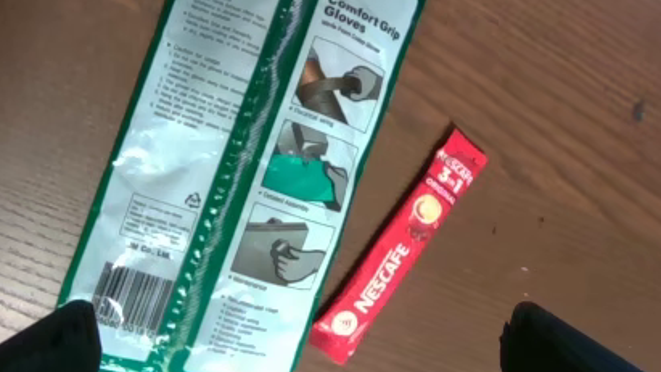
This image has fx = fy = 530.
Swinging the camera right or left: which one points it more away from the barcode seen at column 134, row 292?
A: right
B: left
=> A
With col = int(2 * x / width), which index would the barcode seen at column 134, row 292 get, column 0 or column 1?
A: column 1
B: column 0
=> B
